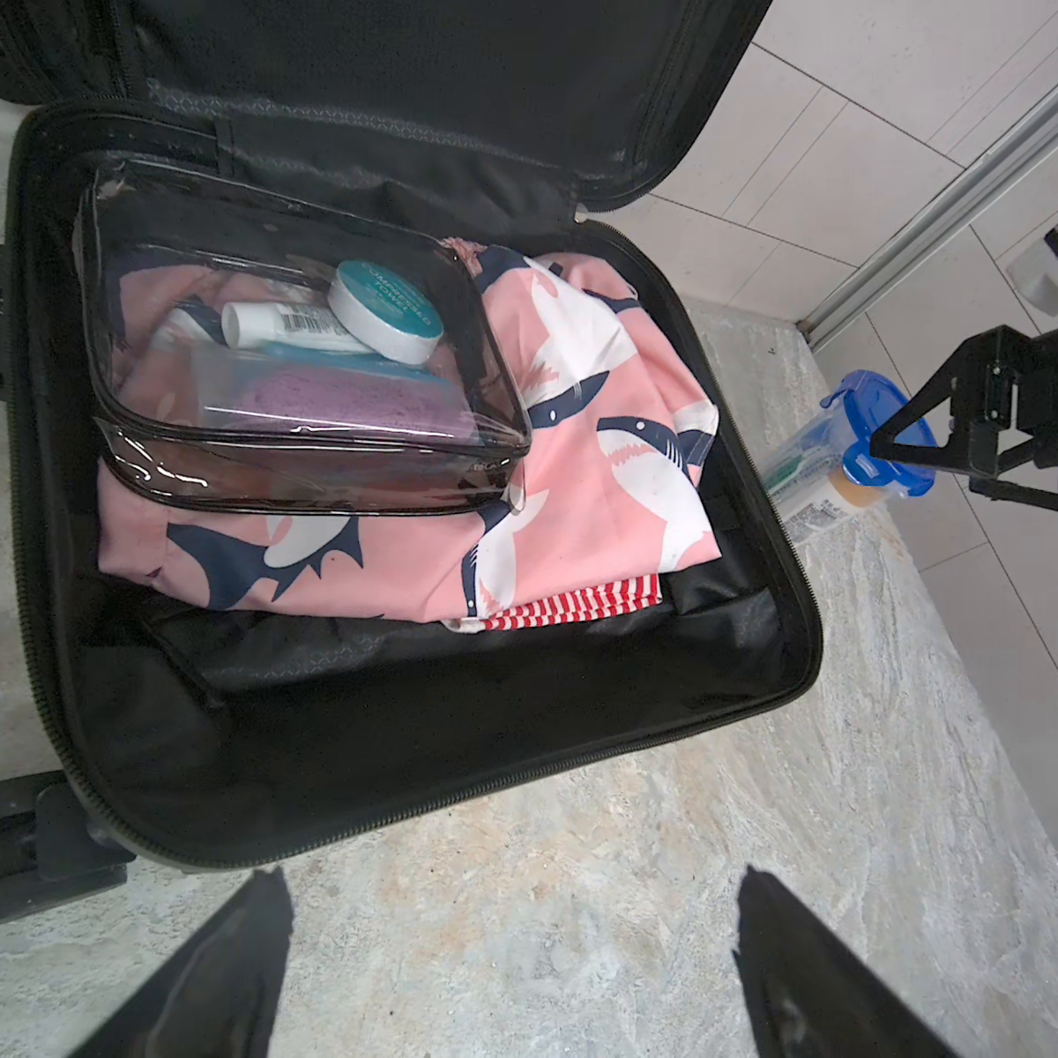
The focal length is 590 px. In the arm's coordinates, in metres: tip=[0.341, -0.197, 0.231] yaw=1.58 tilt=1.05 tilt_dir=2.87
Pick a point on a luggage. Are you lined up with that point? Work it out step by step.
Luggage: pixel (41, 459)
Going straight down, the gripper lands at: (294, 917)
Offset right in the picture ≈ -0.117 m
Offset up in the picture ≈ 0.121 m
Picture right, in the arm's axes = (cos(yaw), sin(yaw)) = (cos(1.58), sin(1.58)) = (-0.009, 1.000)
Picture up, in the arm's axes = (-sin(yaw), cos(yaw)) = (-1.000, -0.009)
Move = offset right × picture right + offset up × picture up = -0.117 × (-0.009, 1.000) + 0.121 × (-1.000, -0.009) = (-0.120, -0.118) m
New position = tip + move = (0.341, -0.197) + (-0.120, -0.118) = (0.221, -0.315) m
Distance to move = √((-0.120)² + (-0.118)²) = 0.168 m
Lined up (within 0.02 m)? 0.168 ≥ 0.02, so no
